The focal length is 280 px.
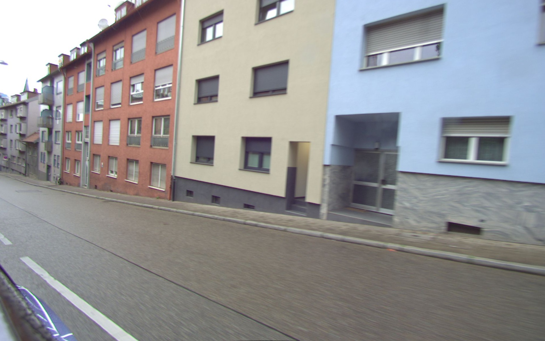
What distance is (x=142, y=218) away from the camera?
10374 mm

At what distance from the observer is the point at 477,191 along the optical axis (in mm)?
6508

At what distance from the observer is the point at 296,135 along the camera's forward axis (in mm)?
9780

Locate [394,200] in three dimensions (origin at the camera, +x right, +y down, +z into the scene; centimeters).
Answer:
(410, 97, 922)

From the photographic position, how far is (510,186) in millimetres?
6105

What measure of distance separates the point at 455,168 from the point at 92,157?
86.8 ft

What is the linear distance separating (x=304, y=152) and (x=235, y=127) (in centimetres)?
311

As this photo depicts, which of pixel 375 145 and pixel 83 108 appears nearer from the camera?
pixel 375 145

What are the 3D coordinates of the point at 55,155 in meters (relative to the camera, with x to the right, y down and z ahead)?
(-24.68, -1.62, 32.91)

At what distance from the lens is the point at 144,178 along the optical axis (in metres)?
17.8

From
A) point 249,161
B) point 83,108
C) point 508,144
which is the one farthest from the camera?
point 83,108

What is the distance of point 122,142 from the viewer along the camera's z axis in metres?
20.1

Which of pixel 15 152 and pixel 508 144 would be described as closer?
pixel 508 144

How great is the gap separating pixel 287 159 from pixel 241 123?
9.41 feet

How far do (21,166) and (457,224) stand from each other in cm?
6238

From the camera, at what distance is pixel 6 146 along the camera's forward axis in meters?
55.5

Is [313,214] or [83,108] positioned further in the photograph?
[83,108]

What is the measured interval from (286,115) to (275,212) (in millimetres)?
3423

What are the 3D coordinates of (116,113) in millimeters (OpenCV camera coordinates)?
(-11248, -4032, 20984)

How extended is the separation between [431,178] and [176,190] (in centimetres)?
1207

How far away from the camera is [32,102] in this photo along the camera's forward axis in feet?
148

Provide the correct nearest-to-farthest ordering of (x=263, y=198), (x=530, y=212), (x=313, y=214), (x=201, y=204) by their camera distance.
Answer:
(x=530, y=212) → (x=313, y=214) → (x=263, y=198) → (x=201, y=204)

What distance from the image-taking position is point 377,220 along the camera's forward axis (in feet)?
27.3
